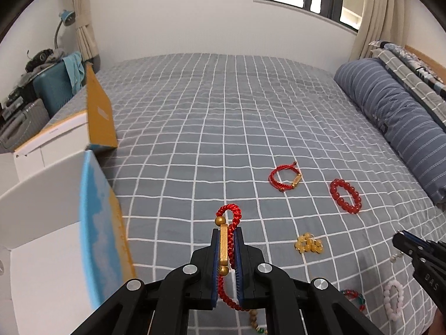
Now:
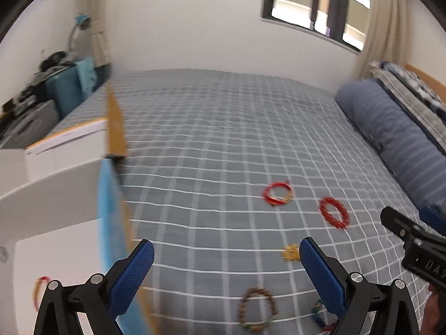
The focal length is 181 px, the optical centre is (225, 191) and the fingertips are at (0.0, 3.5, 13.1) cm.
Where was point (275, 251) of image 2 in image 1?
[287, 242]
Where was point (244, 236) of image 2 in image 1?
[250, 228]
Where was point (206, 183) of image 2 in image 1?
[205, 170]
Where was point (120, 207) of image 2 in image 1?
[110, 204]
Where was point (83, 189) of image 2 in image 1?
[68, 187]
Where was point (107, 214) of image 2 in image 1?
[89, 215]
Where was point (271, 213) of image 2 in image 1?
[279, 199]
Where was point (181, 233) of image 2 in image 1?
[178, 229]
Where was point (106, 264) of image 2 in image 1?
[90, 275]
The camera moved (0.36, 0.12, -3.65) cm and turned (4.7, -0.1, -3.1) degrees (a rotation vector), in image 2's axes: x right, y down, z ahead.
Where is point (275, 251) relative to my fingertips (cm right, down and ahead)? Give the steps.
In image 1: (287, 242)
Lens distortion: small
Without the rotation = (287, 242) rotated by (-4.7, 0.1, 3.1) degrees = (286, 262)
Parallax in x = 286 − 275 = 11 px
Pixels from centre = 286 − 225 = 61 px
Depth = (focal length × move right − pixels from centre × move ahead) / parallax = (181 × 0.36 − 61 × (-3.65)) / 11 = (65.16 − (-222.65)) / 11 = 287.81 / 11 = 26.2 cm
Right of the camera ≈ 7.6 cm
Down from the camera ≈ 9.1 cm
Offset = (right, down, depth) − fingertips = (7.6, 9.1, 26.2) − (0.0, 3.5, 13.1) = (7.6, 5.6, 13.1) cm
If I closed now, would that point be between the fingertips? no
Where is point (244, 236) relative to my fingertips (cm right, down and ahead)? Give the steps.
In image 1: (250, 228)
Lens distortion: small
Without the rotation = (250, 228) rotated by (-4.7, 0.1, 3.1) degrees = (248, 245)
Parallax in y = 245 − 236 = 9 px, too small to triangulate
Depth by eye ≈ 28.0 cm
Right of the camera = (x − centre x) × depth / focal length = (244 − 225) × 28.0 / 181 = 2.9 cm
Down from the camera = (y − centre y) × depth / focal length = (236 − 191) × 28.0 / 181 = 7.0 cm
Offset = (right, down, depth) − fingertips = (2.9, 7.0, 28.0) − (0.0, 3.5, 13.1) = (2.9, 3.5, 14.9) cm
If I closed now, would that point be between the fingertips? no
